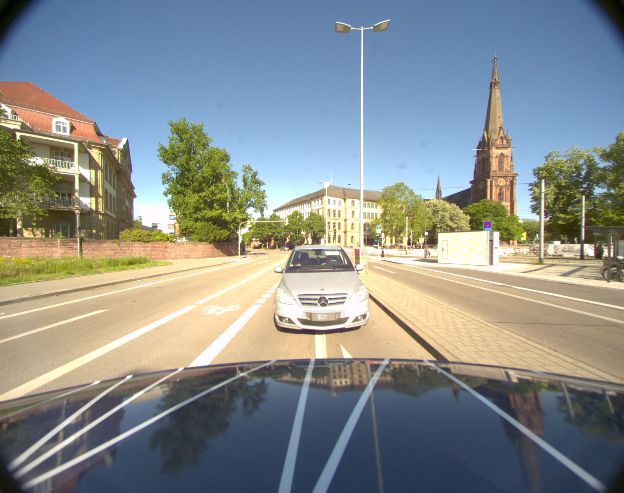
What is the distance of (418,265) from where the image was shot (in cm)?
1843

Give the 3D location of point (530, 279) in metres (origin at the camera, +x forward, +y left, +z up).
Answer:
(10.93, -10.83, -1.53)

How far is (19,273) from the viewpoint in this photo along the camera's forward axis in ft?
35.1

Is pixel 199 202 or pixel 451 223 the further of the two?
pixel 451 223

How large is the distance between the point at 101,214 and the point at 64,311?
3290cm

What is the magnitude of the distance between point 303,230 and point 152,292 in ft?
205

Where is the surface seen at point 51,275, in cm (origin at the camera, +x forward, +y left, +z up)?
(1158, 1383, -139)

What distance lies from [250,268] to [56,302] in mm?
10908

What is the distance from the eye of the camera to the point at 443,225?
63809mm

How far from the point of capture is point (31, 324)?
528cm

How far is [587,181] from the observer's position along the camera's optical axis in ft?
132

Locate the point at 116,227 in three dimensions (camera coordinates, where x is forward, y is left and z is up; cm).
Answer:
(3850, 3460, 368)

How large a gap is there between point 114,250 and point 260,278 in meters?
19.5

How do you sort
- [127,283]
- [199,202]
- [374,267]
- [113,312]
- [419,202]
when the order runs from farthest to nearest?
[419,202]
[199,202]
[374,267]
[127,283]
[113,312]

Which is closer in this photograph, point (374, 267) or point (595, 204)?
point (374, 267)

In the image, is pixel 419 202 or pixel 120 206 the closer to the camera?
pixel 120 206

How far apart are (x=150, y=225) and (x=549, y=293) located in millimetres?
92984

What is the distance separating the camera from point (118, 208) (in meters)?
39.5

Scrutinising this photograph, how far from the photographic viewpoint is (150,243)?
79.8ft

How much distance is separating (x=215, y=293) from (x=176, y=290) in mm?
2117

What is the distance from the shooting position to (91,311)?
245 inches

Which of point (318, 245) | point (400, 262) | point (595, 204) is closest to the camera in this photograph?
point (400, 262)

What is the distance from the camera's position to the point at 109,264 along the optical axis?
1515 cm
